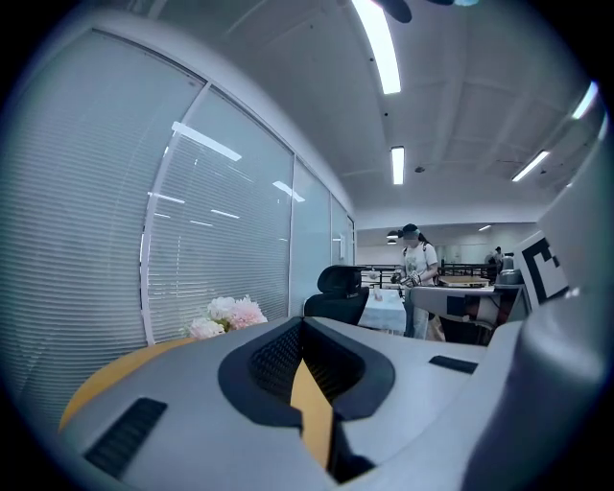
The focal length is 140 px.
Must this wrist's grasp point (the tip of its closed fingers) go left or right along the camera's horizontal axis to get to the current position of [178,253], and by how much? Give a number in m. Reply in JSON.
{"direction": "left", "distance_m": 0.648}

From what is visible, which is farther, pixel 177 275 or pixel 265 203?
pixel 265 203

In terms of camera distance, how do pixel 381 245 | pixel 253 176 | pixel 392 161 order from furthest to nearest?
pixel 381 245
pixel 392 161
pixel 253 176

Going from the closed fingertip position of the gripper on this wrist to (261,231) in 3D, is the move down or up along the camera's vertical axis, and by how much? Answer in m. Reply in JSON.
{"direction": "up", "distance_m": 0.161}

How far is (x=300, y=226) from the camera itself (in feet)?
5.166

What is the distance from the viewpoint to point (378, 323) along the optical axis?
1167 mm

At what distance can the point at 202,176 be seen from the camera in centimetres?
69.0

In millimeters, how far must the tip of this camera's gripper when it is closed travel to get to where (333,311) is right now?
735

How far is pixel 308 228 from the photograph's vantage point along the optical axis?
1.730m

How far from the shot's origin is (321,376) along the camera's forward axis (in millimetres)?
79

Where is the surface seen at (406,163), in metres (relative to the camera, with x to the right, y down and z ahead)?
(2.476, -2.042, 2.898)

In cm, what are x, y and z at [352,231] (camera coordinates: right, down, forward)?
(128.3, -38.9, 392.4)

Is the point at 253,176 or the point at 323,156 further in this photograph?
the point at 323,156

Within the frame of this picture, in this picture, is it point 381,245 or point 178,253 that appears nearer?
point 178,253

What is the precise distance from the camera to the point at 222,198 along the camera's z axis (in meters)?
0.806

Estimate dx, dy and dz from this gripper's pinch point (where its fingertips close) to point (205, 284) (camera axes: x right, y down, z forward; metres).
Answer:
(-0.572, 0.165, 0.594)

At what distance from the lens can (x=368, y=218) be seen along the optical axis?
406.4 cm

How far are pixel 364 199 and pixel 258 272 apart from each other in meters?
4.017

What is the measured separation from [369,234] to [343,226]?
1.848 m

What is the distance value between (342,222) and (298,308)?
6.882 feet

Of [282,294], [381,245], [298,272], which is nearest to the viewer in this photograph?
[282,294]

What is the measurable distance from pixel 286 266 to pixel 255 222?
508 millimetres

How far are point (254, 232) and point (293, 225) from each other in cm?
48.8

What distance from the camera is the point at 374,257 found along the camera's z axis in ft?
16.322

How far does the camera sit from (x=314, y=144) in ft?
6.568

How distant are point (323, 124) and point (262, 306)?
289.4 cm

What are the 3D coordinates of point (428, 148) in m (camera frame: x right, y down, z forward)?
(2.725, -2.184, 2.299)
